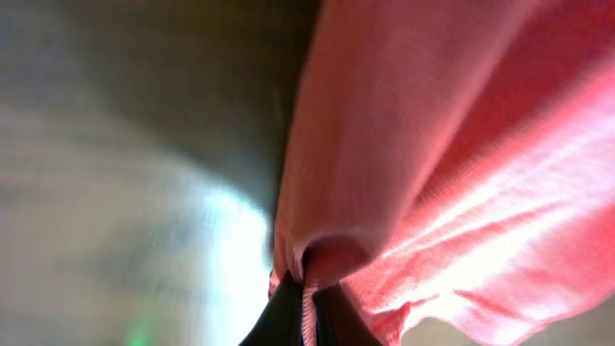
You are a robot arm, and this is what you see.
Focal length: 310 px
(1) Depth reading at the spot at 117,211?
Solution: 9.4 centimetres
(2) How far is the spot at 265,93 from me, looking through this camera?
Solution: 7.8 centimetres
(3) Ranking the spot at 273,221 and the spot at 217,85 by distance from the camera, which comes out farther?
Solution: the spot at 273,221
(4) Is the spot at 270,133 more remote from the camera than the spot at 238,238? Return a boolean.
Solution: false
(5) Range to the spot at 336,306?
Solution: 6.9 centimetres
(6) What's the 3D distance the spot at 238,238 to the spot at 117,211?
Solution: 3.9 centimetres
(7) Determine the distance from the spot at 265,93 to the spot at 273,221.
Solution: 4.7 centimetres
